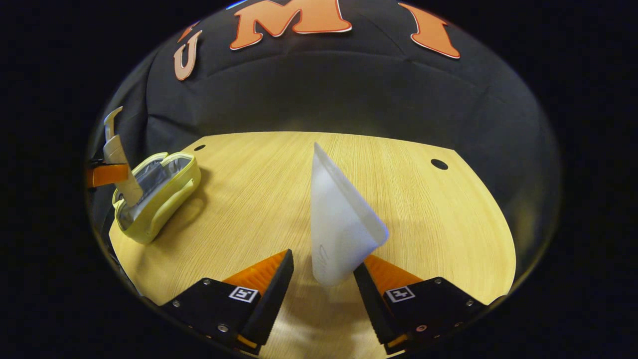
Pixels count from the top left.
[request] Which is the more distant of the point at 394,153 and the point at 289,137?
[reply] The point at 289,137 is farther.
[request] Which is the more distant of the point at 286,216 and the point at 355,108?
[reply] The point at 355,108 is farther.
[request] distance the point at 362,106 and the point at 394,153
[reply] Roughly 7.0 in.
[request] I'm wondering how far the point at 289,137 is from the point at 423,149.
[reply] Close to 17.2 in.
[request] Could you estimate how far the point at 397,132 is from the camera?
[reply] Looks like 17.4 in.
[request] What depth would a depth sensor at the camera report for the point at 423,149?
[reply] About 16.4 in from the camera.
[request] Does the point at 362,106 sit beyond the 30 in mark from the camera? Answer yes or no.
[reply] no
